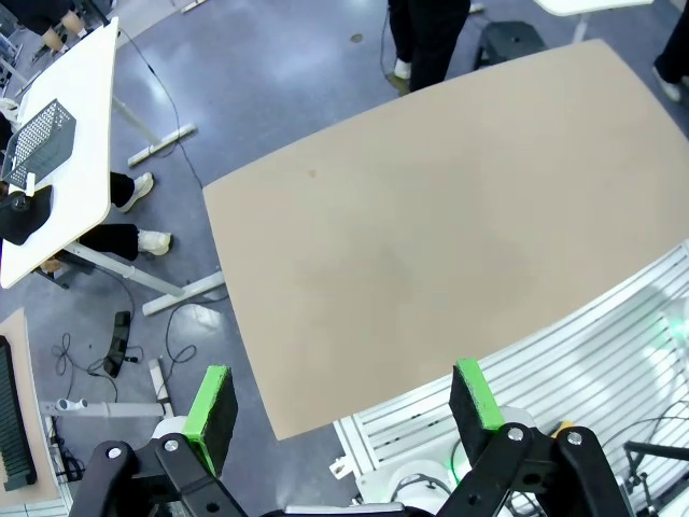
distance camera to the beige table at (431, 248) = 74.2 cm
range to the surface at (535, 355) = 76.6 cm
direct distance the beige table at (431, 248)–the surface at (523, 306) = 21.1 cm
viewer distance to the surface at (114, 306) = 188.8 cm
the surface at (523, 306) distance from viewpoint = 67.5 cm
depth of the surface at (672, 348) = 69.1 cm
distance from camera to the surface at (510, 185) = 74.7 cm
